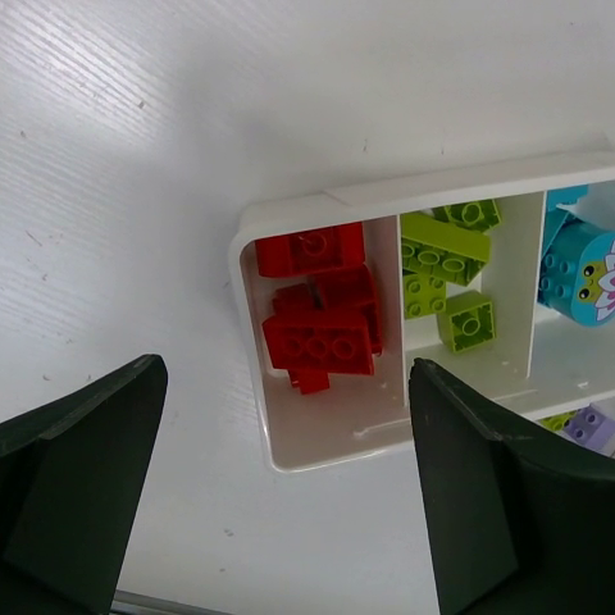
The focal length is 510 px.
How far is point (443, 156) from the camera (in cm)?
32.3
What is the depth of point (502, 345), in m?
0.343
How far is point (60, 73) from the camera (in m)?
0.261
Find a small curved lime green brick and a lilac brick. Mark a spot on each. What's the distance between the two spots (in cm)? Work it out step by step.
Small curved lime green brick: pixel (467, 320), depth ~ 34.0 cm
Lilac brick: pixel (588, 428), depth ~ 41.1 cm
Offset in the image plane ~ 15.4 cm
Depth offset = 41.1 - 34.0 = 7.1 cm
Total distance = sqrt(offset in the image plane**2 + depth offset**2) = sqrt(15.4**2 + 7.1**2) = 17.0 cm
